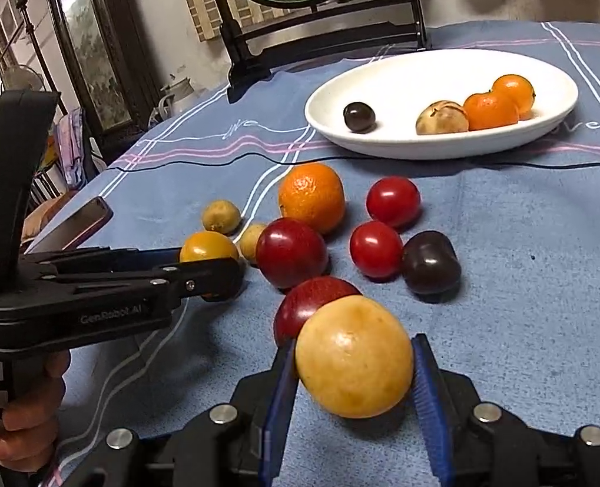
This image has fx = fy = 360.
Input: Depth to the round yellow fruit near (355, 357), please. Roughly is fine.
Output: Approx. 96 millimeters.
Input: Estimate the distance that separates the point at (414, 158) and the round yellow fruit near (355, 357). Roughly is fine.
Output: Approx. 179 millimeters.
Input: Say which is more distant from the camera: the point at (374, 334) or the point at (224, 60).
Output: The point at (224, 60).
Input: What's the length of the vector from the point at (62, 209) to the point at (374, 334)? Roughly is fine.
Output: Approx. 544 millimeters.
